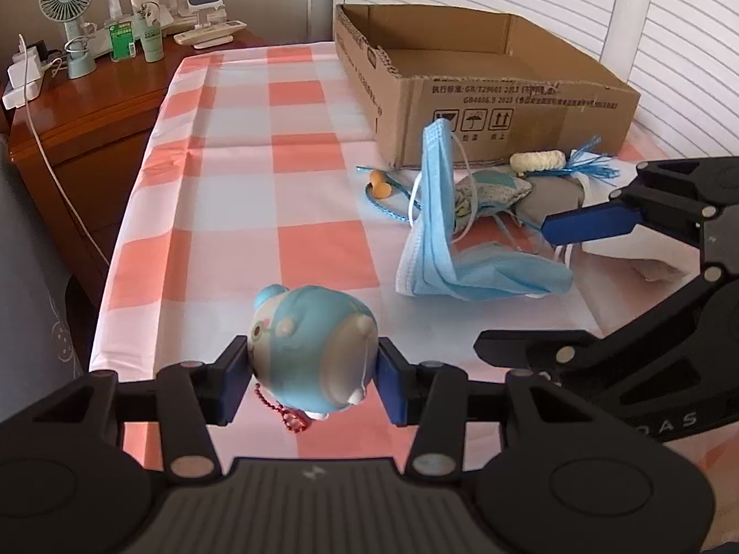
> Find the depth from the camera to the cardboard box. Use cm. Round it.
Approx. 26 cm.
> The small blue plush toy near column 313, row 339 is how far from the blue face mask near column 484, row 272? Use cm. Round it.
Approx. 10 cm.
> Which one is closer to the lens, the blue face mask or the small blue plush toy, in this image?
The small blue plush toy.
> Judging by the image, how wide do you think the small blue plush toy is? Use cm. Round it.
Approx. 4 cm.
